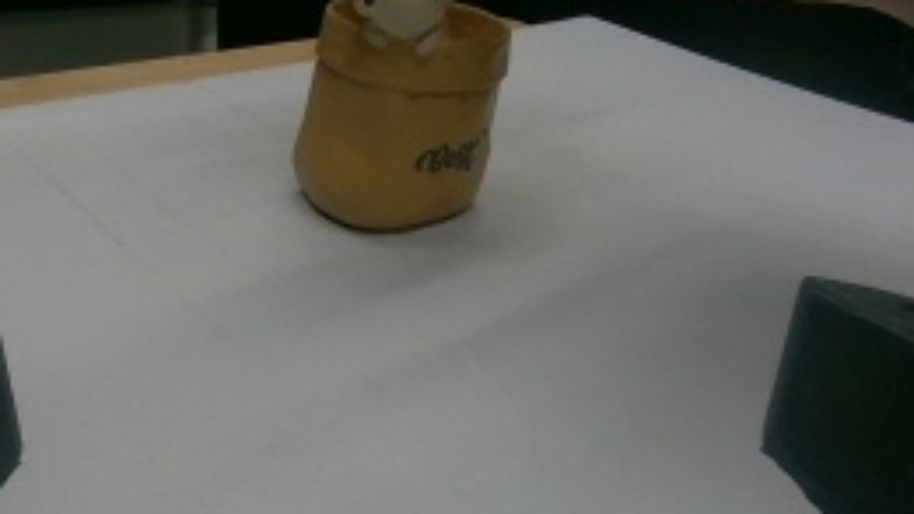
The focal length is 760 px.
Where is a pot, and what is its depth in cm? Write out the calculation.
Position in the image: (400, 120)
Edges: (318, 68), (496, 105)
Span in the image = sqrt((496 - 318)^2 + (105 - 68)^2) = 182 px
Real span: about 7.3 cm
Depth = focal length * real span / span in the image = 760 * 7.3 / 182 = 30.5 cm
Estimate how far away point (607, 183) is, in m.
0.387
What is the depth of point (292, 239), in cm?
30.7
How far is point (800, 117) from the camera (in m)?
0.508
